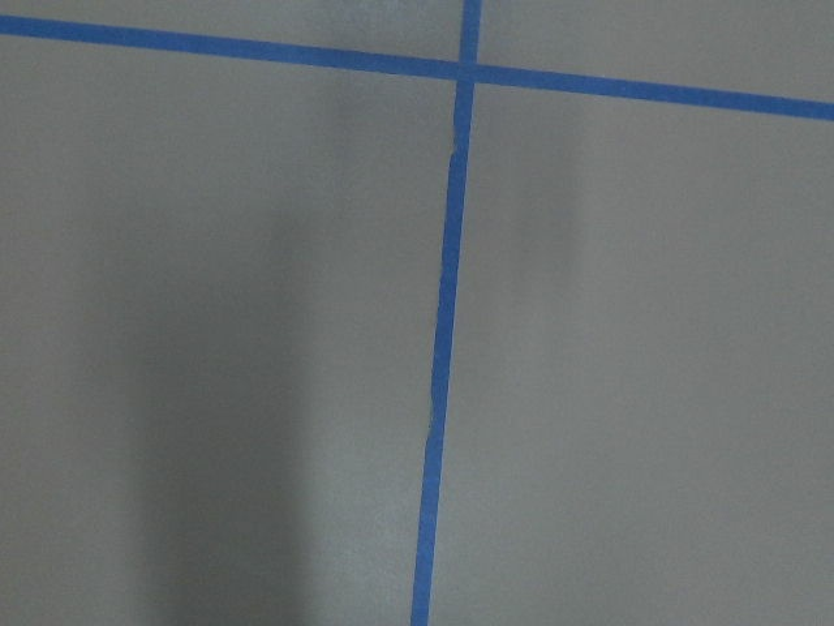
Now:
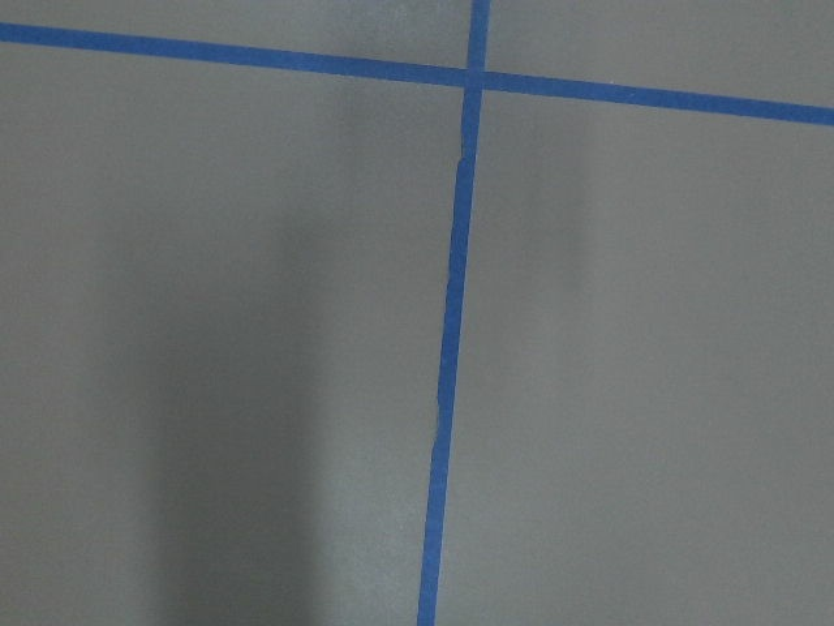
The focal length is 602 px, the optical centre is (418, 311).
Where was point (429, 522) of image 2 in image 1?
[423, 514]
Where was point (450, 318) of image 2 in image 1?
[443, 312]
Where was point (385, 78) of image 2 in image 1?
[376, 71]
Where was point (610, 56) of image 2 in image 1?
[602, 49]
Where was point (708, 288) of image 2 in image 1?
[699, 281]
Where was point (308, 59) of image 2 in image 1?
[299, 51]
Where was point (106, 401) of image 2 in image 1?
[98, 396]
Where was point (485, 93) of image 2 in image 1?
[477, 86]
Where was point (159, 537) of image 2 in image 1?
[153, 532]
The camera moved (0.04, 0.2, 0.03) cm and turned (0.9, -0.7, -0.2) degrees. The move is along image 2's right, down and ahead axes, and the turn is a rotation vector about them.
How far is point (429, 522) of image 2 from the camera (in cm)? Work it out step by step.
Match in image 1: (423, 514)
Lens distortion: small
Without the rotation = (423, 514) rotated by (-0.9, 0.7, 0.2) degrees = (430, 525)
Parallax in y = 525 − 522 = 3 px, too small to triangulate
Estimated depth ≈ 34.0 cm
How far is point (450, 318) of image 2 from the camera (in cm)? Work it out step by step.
Match in image 1: (443, 312)
Lens distortion: small
Without the rotation = (443, 312) rotated by (-0.9, 0.7, 0.2) degrees = (450, 322)
Parallax in y = 322 − 318 = 4 px, too small to triangulate
Estimated depth ≈ 33.8 cm
